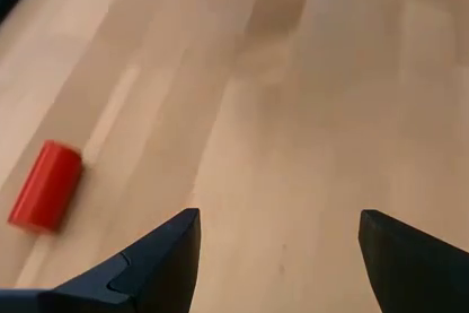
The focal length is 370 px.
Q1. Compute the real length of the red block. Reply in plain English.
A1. At full length, the red block measures close to 6.0 centimeters.

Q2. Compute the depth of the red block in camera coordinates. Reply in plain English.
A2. The camera's distance to the red block comes out to 24.1 centimeters.

